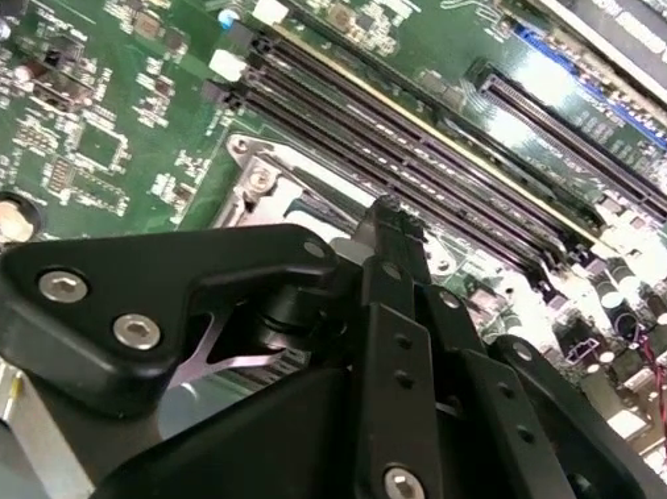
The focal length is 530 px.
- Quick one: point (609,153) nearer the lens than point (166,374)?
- No.
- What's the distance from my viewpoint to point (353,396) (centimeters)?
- Approx. 7.7 cm.
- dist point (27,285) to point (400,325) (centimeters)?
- Approx. 6.0 cm.
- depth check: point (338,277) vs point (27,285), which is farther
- Point (338,277).
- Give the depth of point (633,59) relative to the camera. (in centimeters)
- Approx. 10.6 cm.
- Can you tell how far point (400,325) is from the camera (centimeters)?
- Approx. 9.5 cm.
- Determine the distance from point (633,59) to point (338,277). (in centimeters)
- Approx. 7.6 cm.
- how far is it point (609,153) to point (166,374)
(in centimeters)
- Approx. 17.1 cm.
